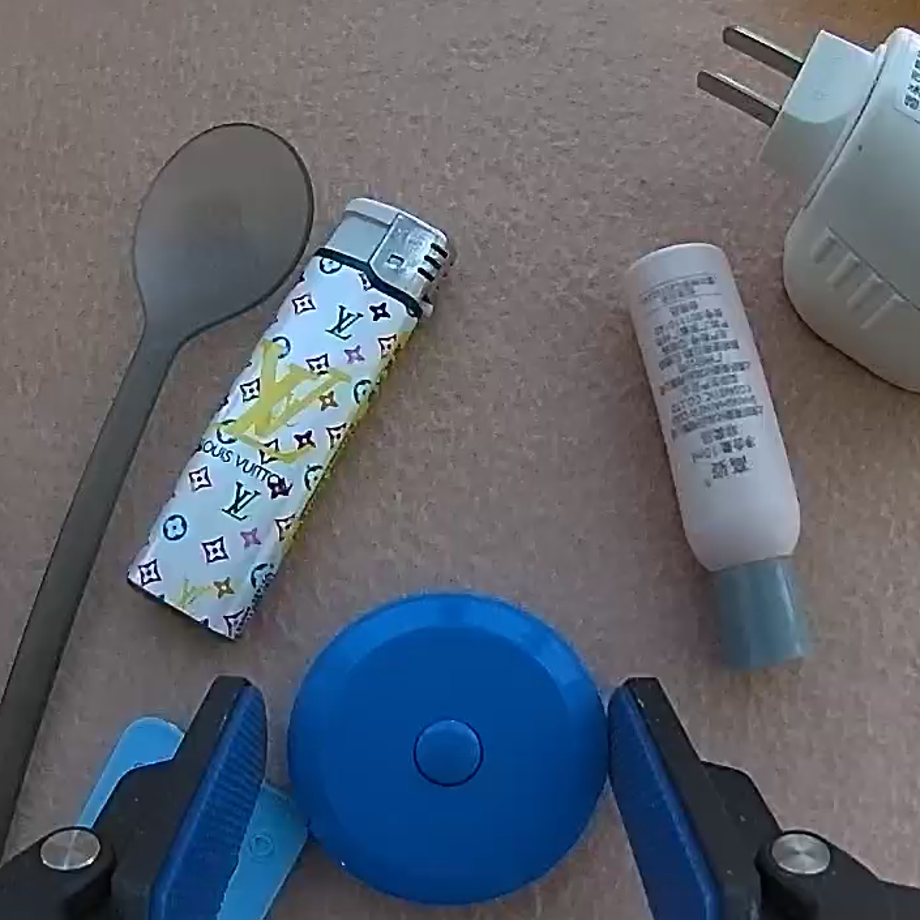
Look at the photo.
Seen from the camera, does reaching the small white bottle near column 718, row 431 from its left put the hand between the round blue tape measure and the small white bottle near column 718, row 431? Yes
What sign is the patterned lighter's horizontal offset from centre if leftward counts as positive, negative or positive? Positive
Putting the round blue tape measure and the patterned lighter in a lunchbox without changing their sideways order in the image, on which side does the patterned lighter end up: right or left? Left
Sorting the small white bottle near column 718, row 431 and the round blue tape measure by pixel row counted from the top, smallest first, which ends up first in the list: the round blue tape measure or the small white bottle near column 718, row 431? The small white bottle
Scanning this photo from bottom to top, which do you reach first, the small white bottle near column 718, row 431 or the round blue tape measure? The round blue tape measure
